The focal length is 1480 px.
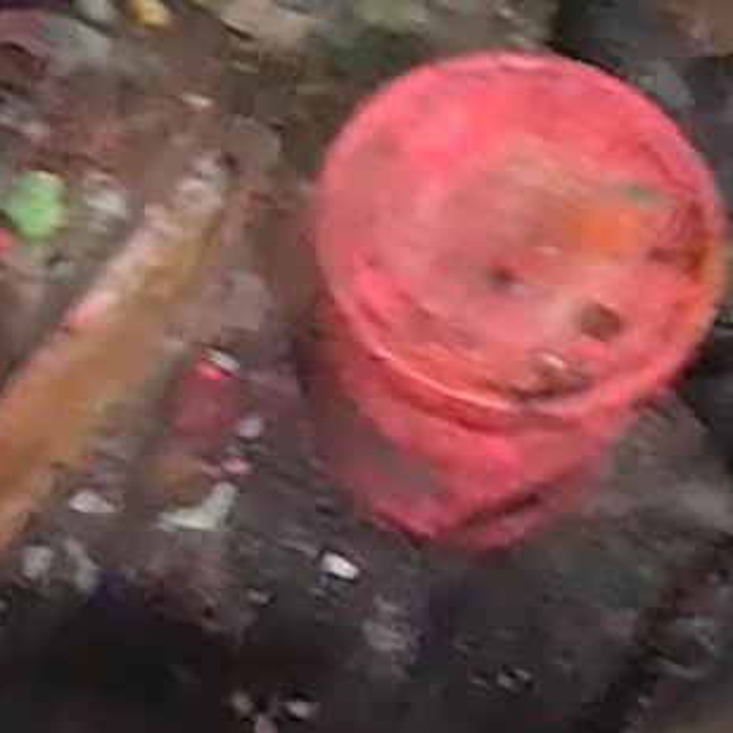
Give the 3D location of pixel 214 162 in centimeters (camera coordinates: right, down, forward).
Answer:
(-7.3, -9.8, 70.4)

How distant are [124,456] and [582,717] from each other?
0.219 meters

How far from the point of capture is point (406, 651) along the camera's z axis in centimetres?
63.2

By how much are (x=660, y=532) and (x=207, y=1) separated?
0.339 meters

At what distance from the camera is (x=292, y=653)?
63.3 cm

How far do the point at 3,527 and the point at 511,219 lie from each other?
0.271 meters

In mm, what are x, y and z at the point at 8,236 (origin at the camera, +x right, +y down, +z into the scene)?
(-164, -59, 666)

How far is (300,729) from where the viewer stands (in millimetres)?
624

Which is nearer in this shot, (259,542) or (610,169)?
(610,169)

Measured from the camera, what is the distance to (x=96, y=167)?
0.689 metres

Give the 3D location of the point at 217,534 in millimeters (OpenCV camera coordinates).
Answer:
(-65, 73, 647)

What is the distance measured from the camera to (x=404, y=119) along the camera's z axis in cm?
51.5

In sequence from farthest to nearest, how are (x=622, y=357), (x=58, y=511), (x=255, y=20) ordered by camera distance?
(x=255, y=20) > (x=58, y=511) > (x=622, y=357)

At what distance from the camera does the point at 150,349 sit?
670 millimetres

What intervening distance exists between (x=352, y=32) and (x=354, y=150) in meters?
0.262

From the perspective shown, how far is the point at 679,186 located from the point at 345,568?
22.9cm

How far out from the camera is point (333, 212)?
1.639 ft

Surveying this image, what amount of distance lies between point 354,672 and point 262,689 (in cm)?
3.9

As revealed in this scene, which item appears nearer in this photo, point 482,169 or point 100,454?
point 482,169

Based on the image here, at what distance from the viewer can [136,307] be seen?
67.5 centimetres

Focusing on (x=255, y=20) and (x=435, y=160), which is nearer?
(x=435, y=160)

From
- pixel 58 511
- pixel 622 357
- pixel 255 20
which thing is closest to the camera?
pixel 622 357

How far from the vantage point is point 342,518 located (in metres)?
0.651
